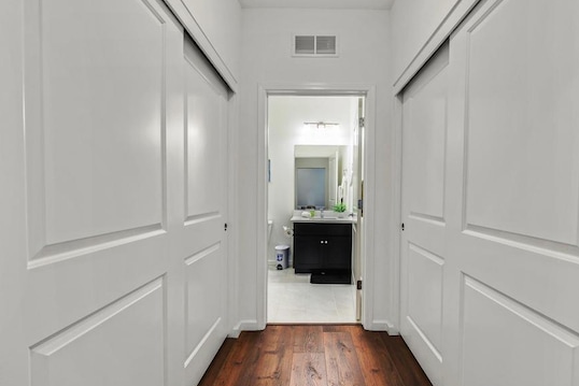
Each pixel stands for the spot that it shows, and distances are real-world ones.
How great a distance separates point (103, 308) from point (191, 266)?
74cm

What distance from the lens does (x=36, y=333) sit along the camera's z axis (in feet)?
2.43

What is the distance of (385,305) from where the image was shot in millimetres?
2510

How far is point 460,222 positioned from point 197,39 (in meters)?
1.54

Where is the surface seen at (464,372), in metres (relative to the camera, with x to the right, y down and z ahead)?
(0.76, 0.78, 1.35)

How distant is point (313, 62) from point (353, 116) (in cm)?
193

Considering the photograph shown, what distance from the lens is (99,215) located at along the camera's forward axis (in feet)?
3.20

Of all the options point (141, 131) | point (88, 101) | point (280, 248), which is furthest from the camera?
point (280, 248)

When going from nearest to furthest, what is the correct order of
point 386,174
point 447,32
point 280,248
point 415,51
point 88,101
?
point 88,101
point 447,32
point 415,51
point 386,174
point 280,248

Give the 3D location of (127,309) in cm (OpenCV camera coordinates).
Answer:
(-53, 38, 110)

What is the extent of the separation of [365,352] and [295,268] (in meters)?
2.16

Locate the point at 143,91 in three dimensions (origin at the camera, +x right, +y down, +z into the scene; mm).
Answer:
(-514, -359, 1209)

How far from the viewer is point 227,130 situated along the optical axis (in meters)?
2.41

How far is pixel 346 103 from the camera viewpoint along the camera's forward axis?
4.83 m

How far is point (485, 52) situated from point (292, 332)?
2216 mm

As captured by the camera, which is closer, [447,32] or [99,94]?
[99,94]

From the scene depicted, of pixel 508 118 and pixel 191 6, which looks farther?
pixel 191 6

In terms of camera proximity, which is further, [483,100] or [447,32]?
[447,32]

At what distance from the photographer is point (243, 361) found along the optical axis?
6.91 feet

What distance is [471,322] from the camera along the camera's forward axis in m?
1.30

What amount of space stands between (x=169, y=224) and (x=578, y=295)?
4.51ft

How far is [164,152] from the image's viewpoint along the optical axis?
4.48 ft

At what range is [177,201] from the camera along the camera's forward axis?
1472 millimetres
